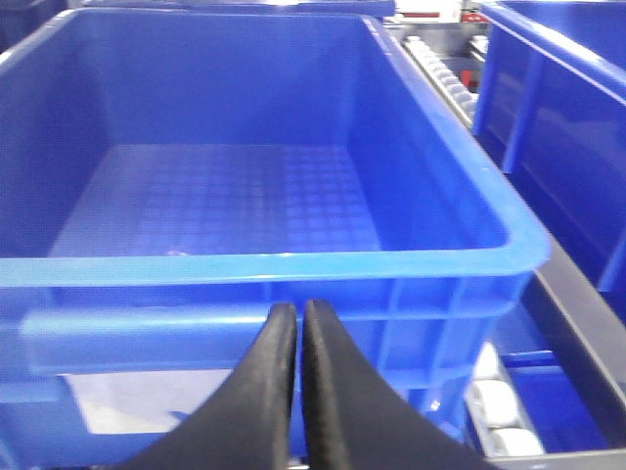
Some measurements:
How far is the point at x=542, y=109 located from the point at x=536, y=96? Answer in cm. 1.8 cm
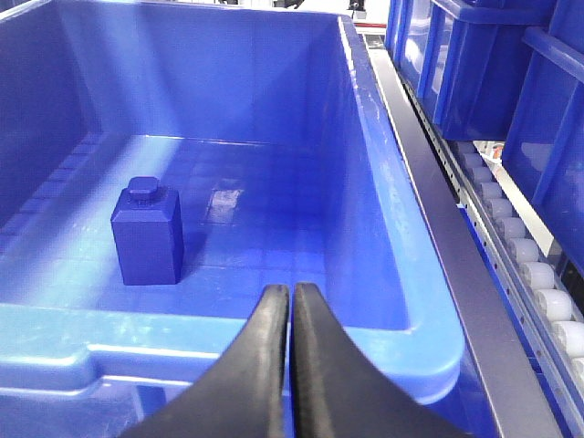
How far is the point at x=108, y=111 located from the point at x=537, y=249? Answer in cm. 53.5 cm
